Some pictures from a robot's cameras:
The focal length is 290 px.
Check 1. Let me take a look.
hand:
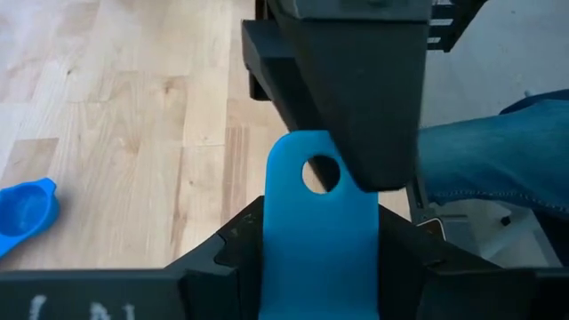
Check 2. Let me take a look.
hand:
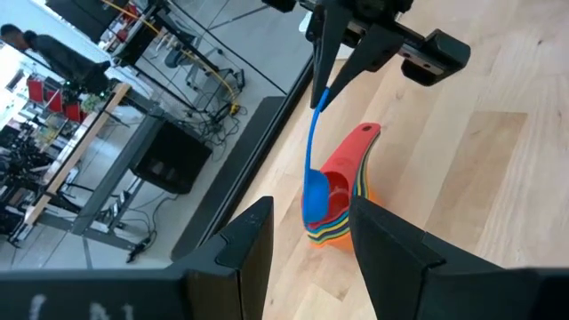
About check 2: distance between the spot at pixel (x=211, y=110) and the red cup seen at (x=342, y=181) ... 286.6 cm
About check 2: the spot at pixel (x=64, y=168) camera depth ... 214.6 cm
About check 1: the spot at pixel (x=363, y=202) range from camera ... 8.0 cm
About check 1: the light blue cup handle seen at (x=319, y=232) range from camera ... 8.0 cm
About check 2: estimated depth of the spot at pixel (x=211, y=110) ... 298.2 cm
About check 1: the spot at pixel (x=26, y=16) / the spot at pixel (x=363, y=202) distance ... 53.2 cm
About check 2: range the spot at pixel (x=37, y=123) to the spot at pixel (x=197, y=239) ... 160.1 cm
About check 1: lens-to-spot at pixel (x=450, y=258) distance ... 6.1 cm
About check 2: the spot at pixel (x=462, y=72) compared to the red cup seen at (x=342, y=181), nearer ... the red cup seen at (x=342, y=181)
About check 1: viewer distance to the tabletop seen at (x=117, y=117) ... 32.7 cm
